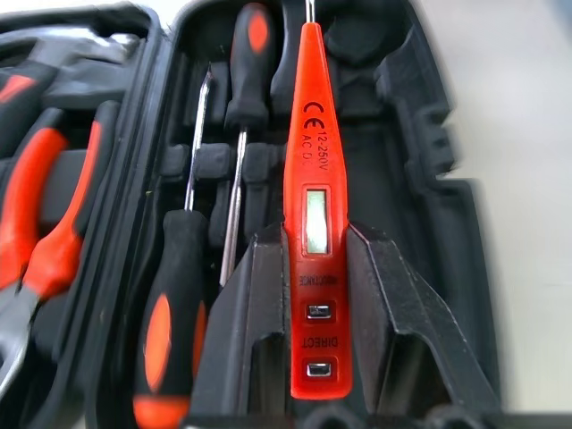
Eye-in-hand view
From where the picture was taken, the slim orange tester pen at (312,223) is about 10 centimetres away.
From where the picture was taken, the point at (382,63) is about 19 centimetres away.
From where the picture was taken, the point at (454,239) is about 14 centimetres away.
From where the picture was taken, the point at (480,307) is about 12 centimetres away.
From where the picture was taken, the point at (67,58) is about 21 centimetres away.
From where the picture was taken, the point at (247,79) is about 19 centimetres away.
